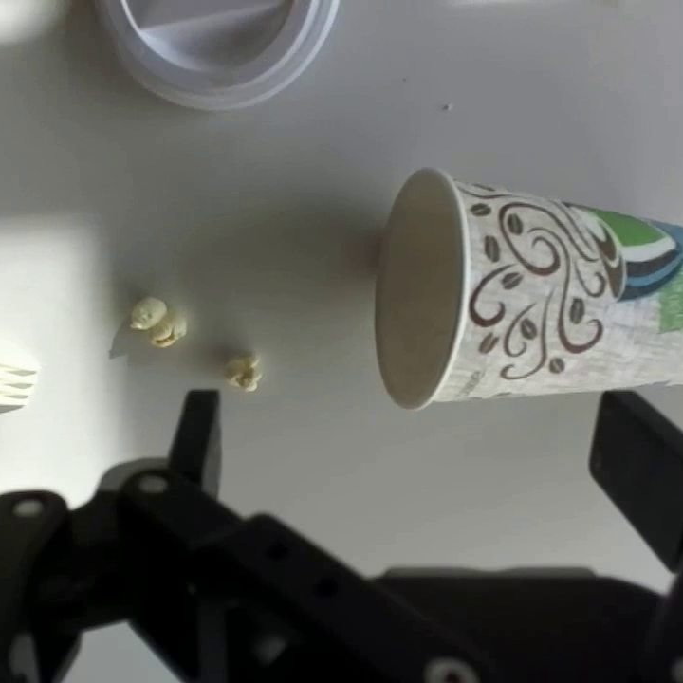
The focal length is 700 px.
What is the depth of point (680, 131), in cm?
27.7
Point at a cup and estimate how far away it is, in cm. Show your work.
Location: (549, 295)
Endpoints: (539, 394), (582, 206)
Size in pixels = √((582 - 539)² + (394 - 206)²) = 193 px
True size ≈ 6.1 cm
Depth = focal length · true size / size in pixels = 700 · 6.1 / 193 = 22.1 cm
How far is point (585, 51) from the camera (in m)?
0.266
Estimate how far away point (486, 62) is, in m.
0.268
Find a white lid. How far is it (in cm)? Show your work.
Location: (216, 53)
Endpoints: (120, 55), (314, 55)
Size in pixels = 314 - 120 = 194 px
True size ≈ 7.2 cm
Depth = focal length · true size / size in pixels = 700 · 7.2 / 194 = 26.0 cm
